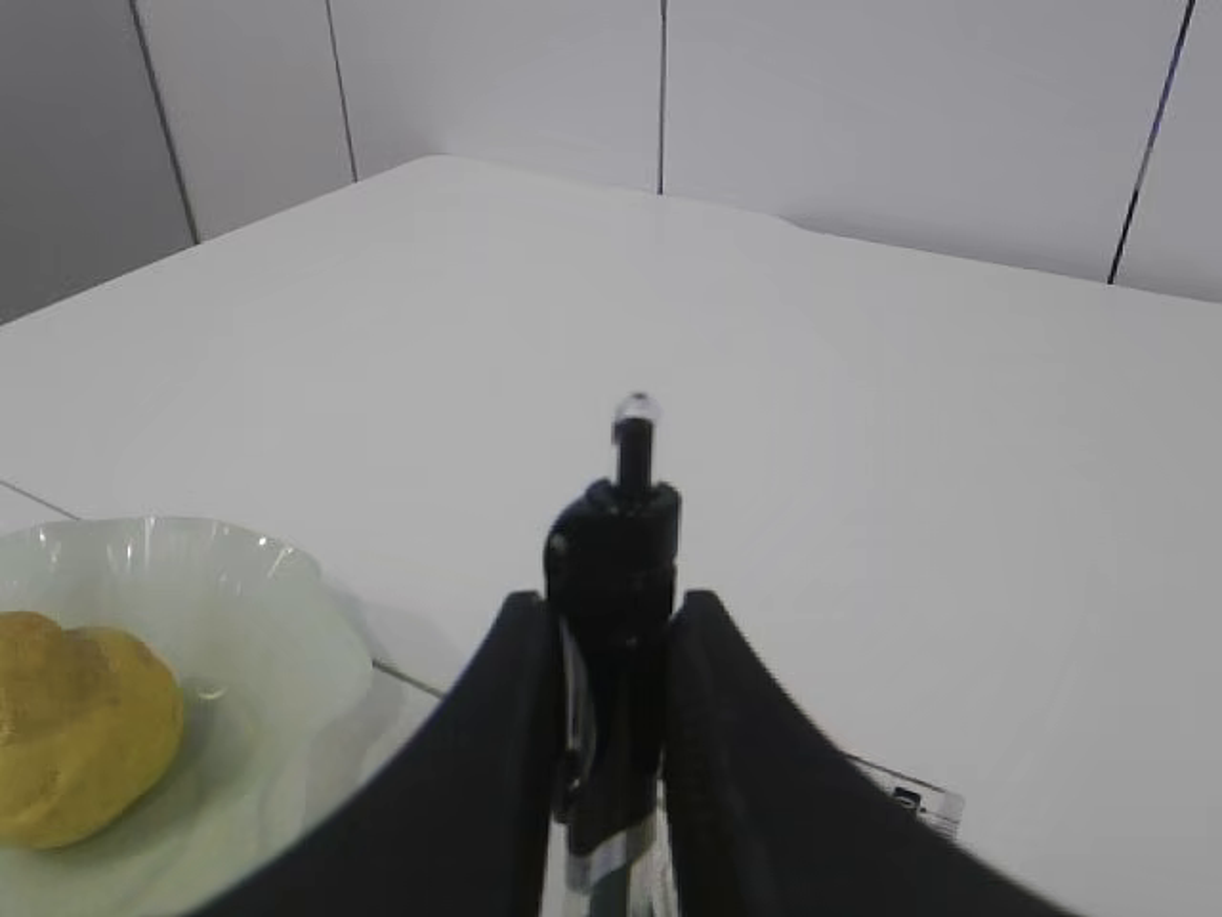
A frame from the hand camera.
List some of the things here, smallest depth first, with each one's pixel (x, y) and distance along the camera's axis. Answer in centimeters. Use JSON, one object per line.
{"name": "yellow fruit", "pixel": [90, 721], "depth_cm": 31.2}
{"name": "pale green bowl", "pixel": [264, 658], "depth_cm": 37.2}

